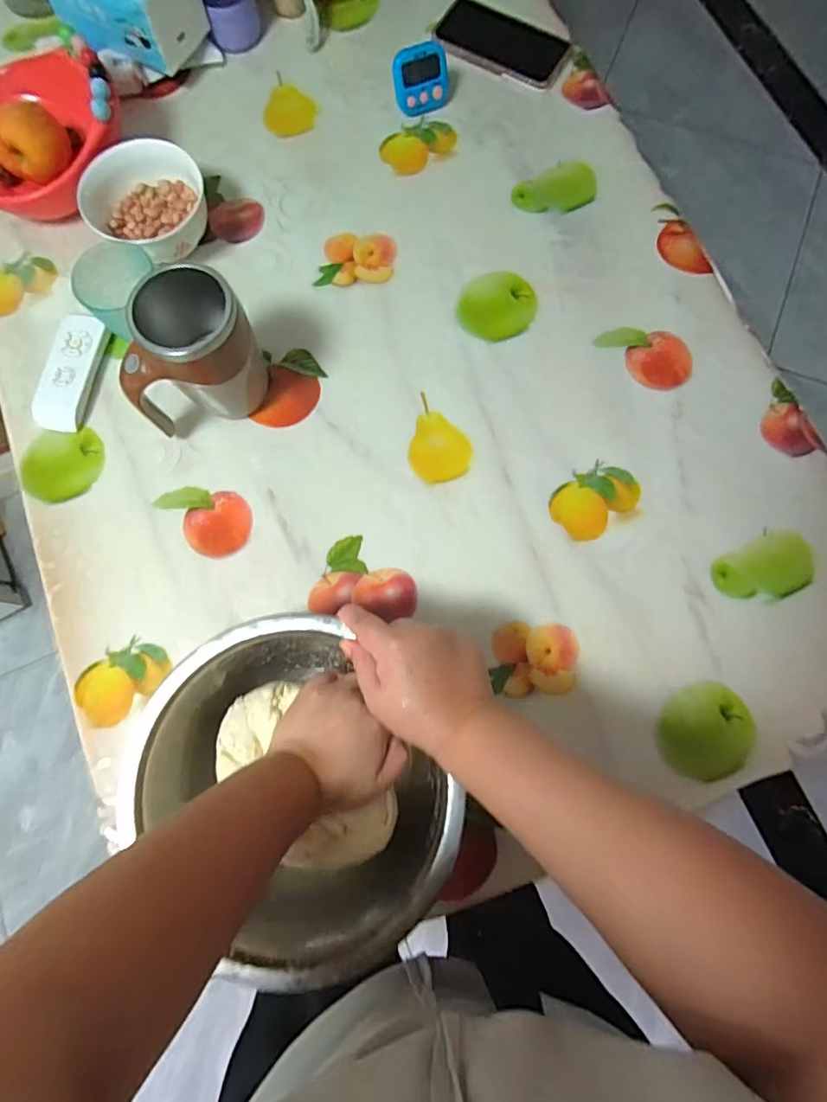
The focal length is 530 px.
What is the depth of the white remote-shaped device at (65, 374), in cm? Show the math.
Edge pixels: (89, 315), (53, 432)
Actual size ~ 13.2 cm
Apparent size = sqrt((89 - 53)**2 + (432 - 315)**2) = 122 px
Depth = focal length * actual size / apparent size = 530 * 13.2 / 122 = 57.3 cm
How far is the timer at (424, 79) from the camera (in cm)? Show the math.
Edge pixels: (421, 42), (420, 116)
Actual size ~ 8.7 cm
Apparent size = sqrt((421 - 420)**2 + (116 - 42)**2) = 74 px
Depth = focal length * actual size / apparent size = 530 * 8.7 / 74 = 62.3 cm
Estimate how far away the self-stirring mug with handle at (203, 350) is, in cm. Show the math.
Edge pixels: (173, 265), (173, 436)
Actual size ~ 16.1 cm
Apparent size = 436 - 265 = 171 px
Depth = focal length * actual size / apparent size = 530 * 16.1 / 171 = 49.9 cm
